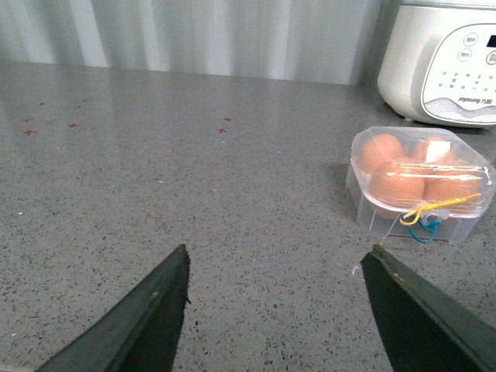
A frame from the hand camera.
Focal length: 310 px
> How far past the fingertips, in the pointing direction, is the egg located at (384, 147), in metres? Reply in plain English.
Ignoring sideways offset, the egg located at (384, 147) is ahead of the fingertips along the tool axis by 0.179 m.
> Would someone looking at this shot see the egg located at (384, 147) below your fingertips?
No.
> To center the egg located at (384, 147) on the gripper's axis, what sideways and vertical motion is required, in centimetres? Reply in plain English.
The sideways and vertical offset from the gripper's axis to the egg located at (384, 147) is 11.4 cm right and 3.5 cm down.
